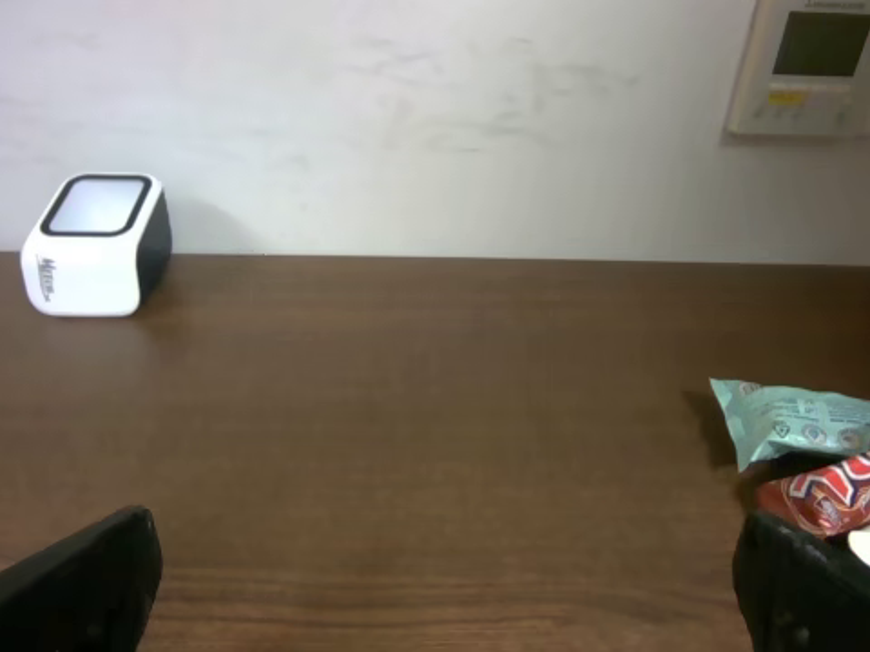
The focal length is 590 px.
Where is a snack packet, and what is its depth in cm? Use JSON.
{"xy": [845, 495], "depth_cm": 29.1}
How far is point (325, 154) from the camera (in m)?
0.576
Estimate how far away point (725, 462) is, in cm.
36.8
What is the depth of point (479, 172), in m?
0.594
